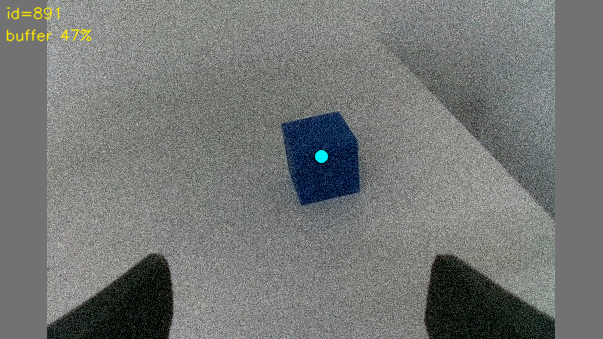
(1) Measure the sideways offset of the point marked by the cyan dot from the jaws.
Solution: 2.6 cm right or so.
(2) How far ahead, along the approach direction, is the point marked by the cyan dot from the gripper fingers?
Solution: About 20.7 cm along the axis.
